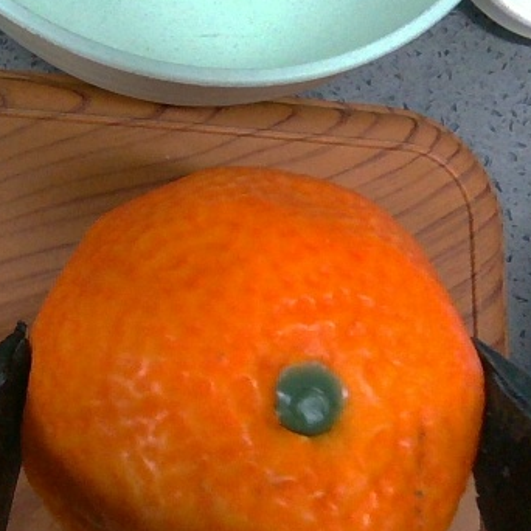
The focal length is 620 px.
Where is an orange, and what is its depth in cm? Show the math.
Position in the image: (230, 277)
Opposite edges: (30, 388), (482, 388)
Size in pixels = 482 - 30 = 452 px
Actual size ≈ 6.1 cm
Depth = focal length · actual size / size in pixels = 620 · 6.1 / 452 = 8.4 cm
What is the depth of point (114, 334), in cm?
7.7
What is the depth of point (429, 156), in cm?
16.2
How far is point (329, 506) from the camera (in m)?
0.07
